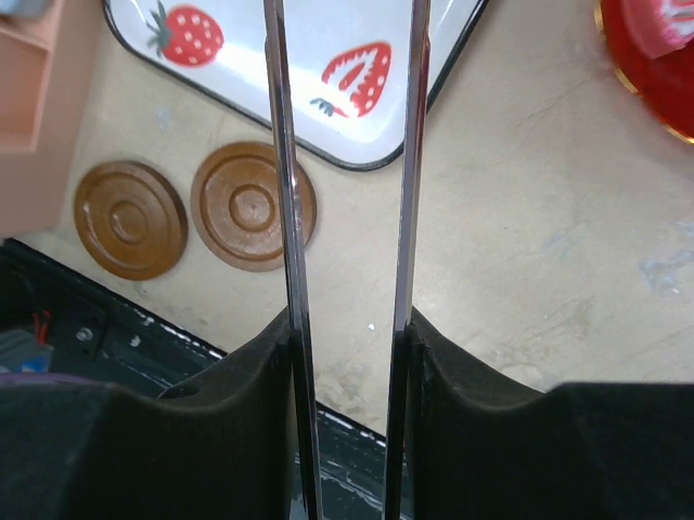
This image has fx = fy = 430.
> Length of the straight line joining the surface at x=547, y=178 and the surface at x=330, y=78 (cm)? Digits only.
17.9
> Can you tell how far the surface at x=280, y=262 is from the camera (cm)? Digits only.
36.4
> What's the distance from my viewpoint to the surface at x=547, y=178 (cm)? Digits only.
31.6
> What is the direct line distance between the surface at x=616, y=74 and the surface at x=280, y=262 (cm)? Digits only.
28.6
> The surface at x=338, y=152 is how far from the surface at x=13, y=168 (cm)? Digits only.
25.8
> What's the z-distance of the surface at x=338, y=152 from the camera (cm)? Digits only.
32.8
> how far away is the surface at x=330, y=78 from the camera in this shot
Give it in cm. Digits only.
32.1
